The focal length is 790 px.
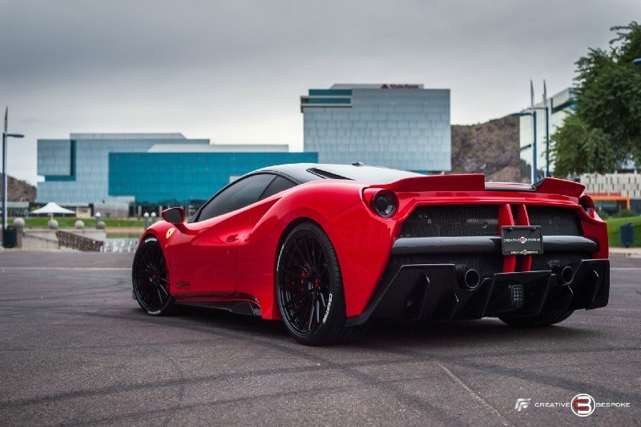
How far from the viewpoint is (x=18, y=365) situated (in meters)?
4.31

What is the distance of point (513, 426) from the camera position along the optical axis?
2.87 meters

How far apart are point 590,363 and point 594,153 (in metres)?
25.0

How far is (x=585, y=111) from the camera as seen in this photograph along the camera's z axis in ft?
92.4

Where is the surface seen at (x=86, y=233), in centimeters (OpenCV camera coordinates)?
(-1945, 164, 6612)

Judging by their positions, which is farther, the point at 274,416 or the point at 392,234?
the point at 392,234

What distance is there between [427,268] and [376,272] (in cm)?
28

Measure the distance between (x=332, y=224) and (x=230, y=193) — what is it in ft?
6.04

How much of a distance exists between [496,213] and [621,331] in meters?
1.48

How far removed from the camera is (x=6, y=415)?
10.3 ft

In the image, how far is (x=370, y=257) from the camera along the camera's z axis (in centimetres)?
436

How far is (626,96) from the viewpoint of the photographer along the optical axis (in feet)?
88.1

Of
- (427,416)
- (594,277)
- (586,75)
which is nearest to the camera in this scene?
(427,416)

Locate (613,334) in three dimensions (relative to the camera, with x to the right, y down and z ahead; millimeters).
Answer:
(1945, 801, 5273)

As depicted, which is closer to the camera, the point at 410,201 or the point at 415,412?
the point at 415,412

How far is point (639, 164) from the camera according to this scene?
28797 millimetres

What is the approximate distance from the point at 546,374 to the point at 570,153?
85.7ft

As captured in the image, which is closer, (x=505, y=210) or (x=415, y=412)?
(x=415, y=412)

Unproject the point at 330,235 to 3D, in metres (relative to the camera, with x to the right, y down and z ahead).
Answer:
(0.06, 0.13, 4.57)

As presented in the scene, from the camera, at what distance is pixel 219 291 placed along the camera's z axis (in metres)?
5.80

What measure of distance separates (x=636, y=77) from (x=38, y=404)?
2676 centimetres

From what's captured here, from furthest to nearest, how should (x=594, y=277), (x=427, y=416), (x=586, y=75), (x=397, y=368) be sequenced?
(x=586, y=75), (x=594, y=277), (x=397, y=368), (x=427, y=416)

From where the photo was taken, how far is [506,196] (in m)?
4.74
